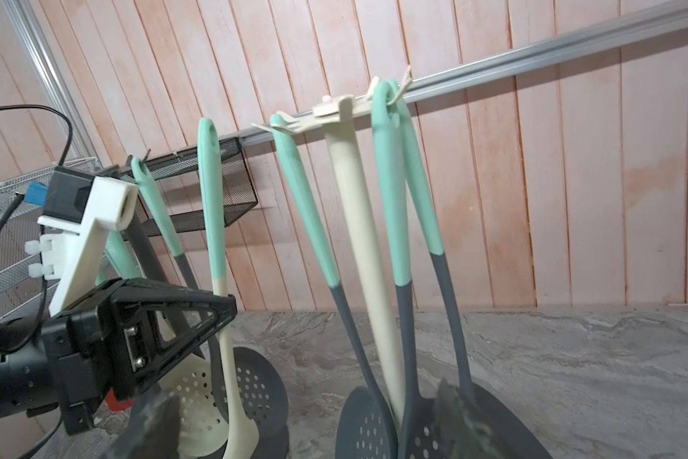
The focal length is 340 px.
Q1. Which way should the end effector shift to line up with the dark skimmer seen at (366, 444), left or right?
A1. Right.

Q2. gripper cam: up or down to line up with the dark skimmer seen at (366, 444)?
A2. Down.

Q3. In this picture, how far from the camera is the dark skimmer seen at (366, 444)?
A3. 309 mm.

